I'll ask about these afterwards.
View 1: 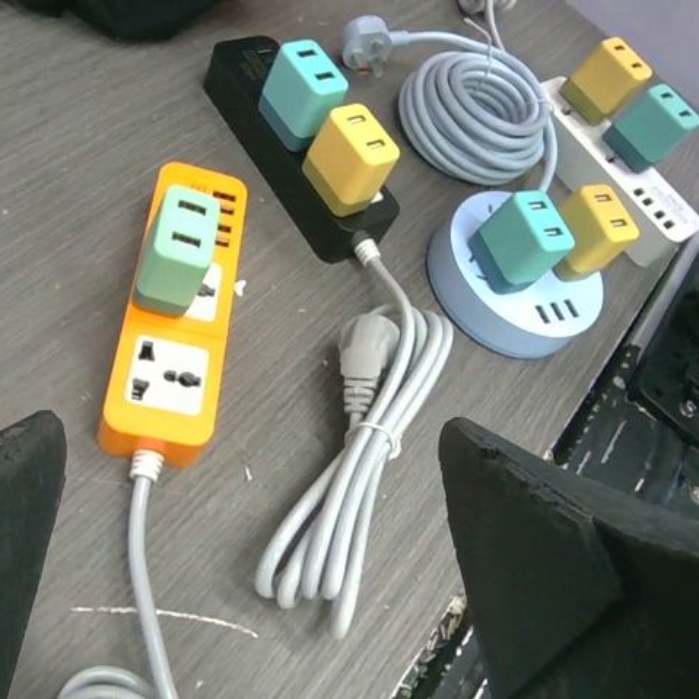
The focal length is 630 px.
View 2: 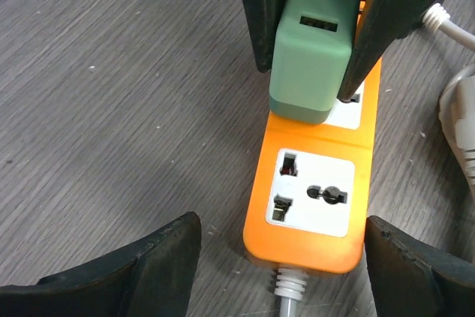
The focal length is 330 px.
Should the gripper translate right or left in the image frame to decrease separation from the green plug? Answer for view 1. Left.
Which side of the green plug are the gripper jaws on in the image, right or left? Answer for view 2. Left.
